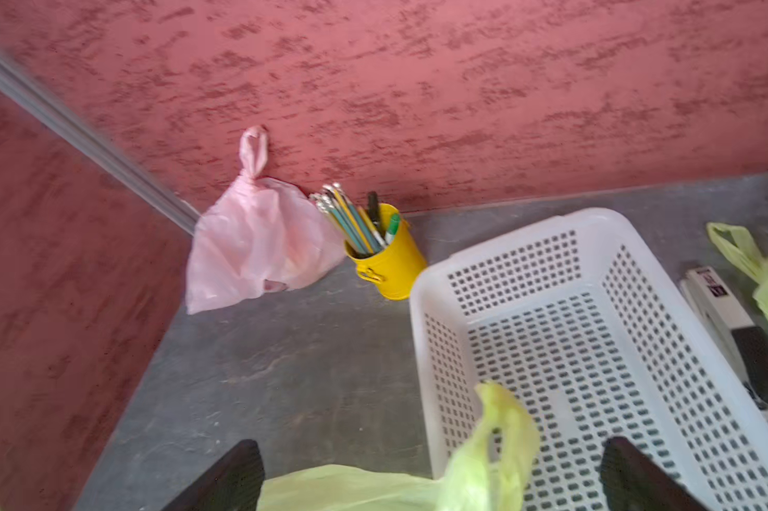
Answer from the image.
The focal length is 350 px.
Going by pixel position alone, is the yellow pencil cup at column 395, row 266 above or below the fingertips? The yellow pencil cup at column 395, row 266 appears above the fingertips in the shot.
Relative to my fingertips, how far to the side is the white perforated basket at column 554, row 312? About 16.9 cm right.
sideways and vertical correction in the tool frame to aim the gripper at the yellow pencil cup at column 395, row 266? Aligning the claw with the yellow pencil cup at column 395, row 266 in the end effector's frame takes 4.7 cm left and 14.5 cm down.
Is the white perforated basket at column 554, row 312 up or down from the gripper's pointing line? In gripper coordinates, the vertical direction toward the white perforated basket at column 554, row 312 is down.
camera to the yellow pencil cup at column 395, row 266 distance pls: 50.9 cm.
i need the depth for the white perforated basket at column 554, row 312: The white perforated basket at column 554, row 312 sits about 46.9 cm away.
